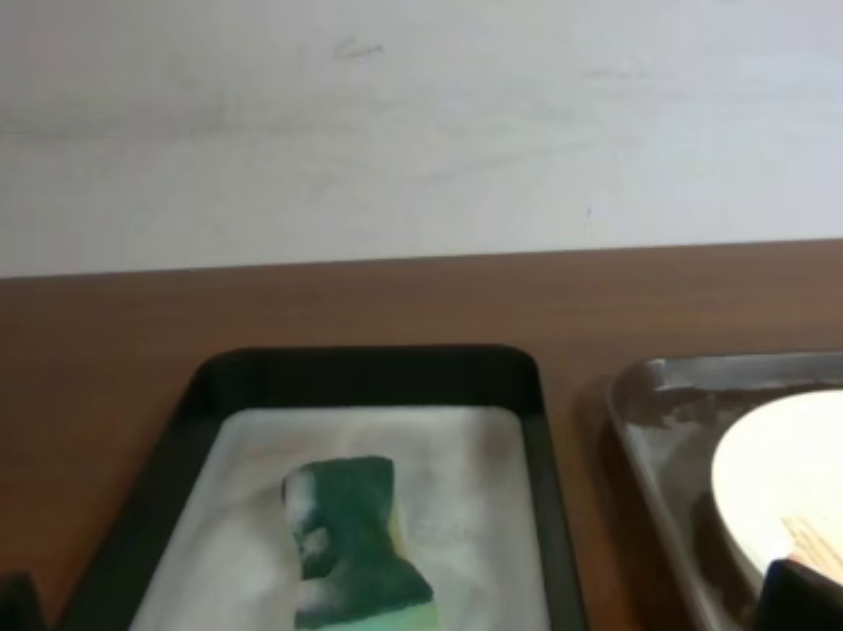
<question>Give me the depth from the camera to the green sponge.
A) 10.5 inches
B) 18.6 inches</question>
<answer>A</answer>
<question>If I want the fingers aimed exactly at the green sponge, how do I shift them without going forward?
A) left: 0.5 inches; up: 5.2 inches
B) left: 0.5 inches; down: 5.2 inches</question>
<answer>B</answer>
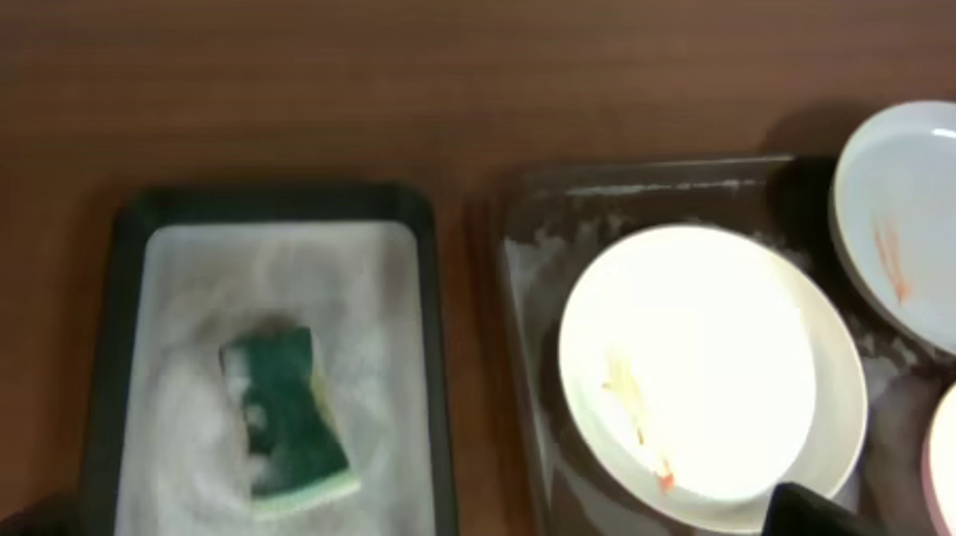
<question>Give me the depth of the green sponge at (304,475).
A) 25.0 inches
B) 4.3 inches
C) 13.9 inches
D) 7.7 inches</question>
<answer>C</answer>
